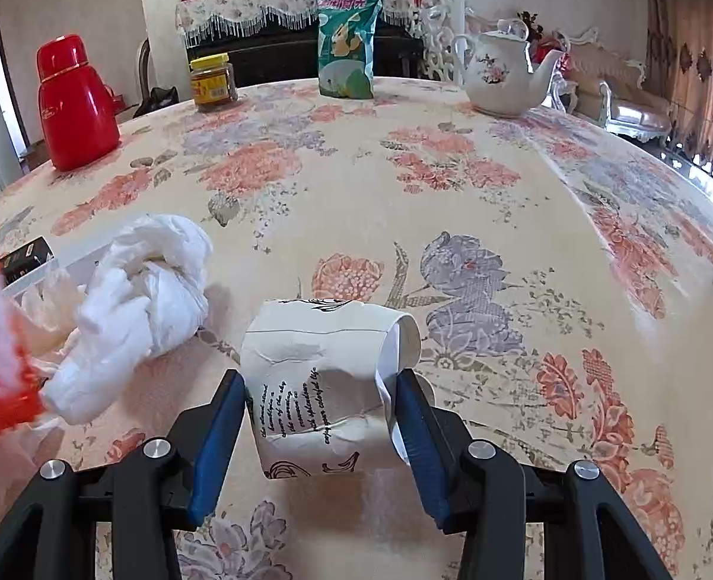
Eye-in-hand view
Prompt: Check: the red thermos located at (77, 102) nearer than 0.9 m to camera?
[A] Yes
[B] No
Response: A

Prompt: Which is farther away in this picture, the teapot located at (504, 70) or the crumpled white plastic bag located at (145, 307)?
[A] the crumpled white plastic bag
[B] the teapot
Response: B

Prompt: between the yellow-lidded jar located at (213, 82) and the crushed white paper cup located at (323, 384) which is further from camera
[A] the yellow-lidded jar
[B] the crushed white paper cup
Response: A

Prompt: please estimate depth for the green snack bag located at (347, 40)
[A] 0.522 m
[B] 0.308 m
[C] 0.182 m
[D] 0.884 m
Response: A

Prompt: Compute the depth of the spot at (519, 401) in camera coordinates.
[A] 0.091 m
[B] 0.160 m
Response: B

